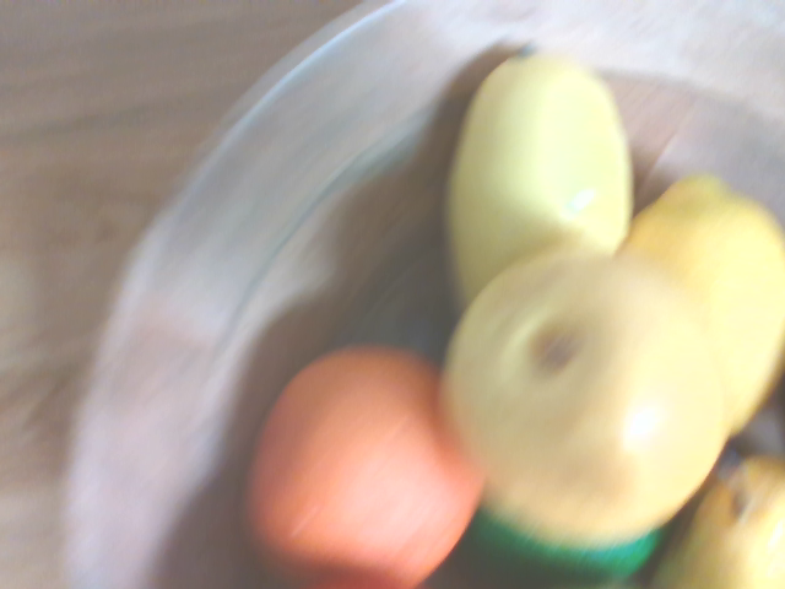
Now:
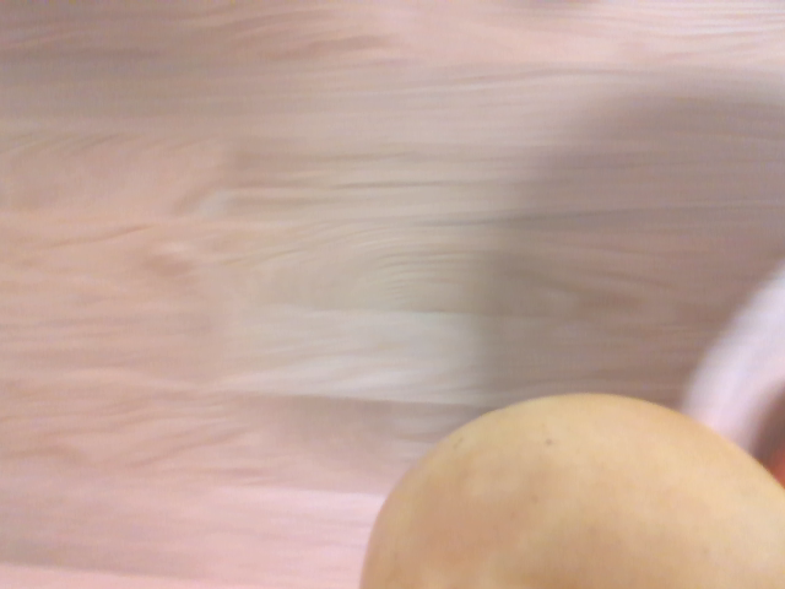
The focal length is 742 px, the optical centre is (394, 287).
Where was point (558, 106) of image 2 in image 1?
out of view
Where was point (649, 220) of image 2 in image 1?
[138, 107]
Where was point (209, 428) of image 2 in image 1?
out of view
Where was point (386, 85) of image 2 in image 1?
out of view
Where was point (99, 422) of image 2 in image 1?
out of view
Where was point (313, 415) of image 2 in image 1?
out of view
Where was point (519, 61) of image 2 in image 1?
out of view
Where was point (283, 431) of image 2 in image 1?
out of view
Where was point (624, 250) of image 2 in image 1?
[117, 149]
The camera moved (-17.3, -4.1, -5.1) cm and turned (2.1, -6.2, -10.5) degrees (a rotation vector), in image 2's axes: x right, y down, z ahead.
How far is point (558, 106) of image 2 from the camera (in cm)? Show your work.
Same point in image 1: out of view, so can't triangulate
Depth by eye ≈ 35.4 cm
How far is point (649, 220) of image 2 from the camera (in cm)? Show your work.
Same point in image 1: (138, 107)
Lens distortion: small
With the camera's turn undone = (138, 107) rotated by (-2.1, 6.2, 10.5) degrees = (259, 105)
Parallax in x = 259 − 649 = -390 px
Pixels from centre = 259 − 394 = -135 px
Depth = (focal length × move right − pixels from centre × move ahead) ÷ parallax = (742 × (-17.3) − (-135) × (-5.1)) ÷ (-390) = (-12836.6 − 688.5) ÷ (-390) = -13525.1 ÷ (-390) = 34.7 cm
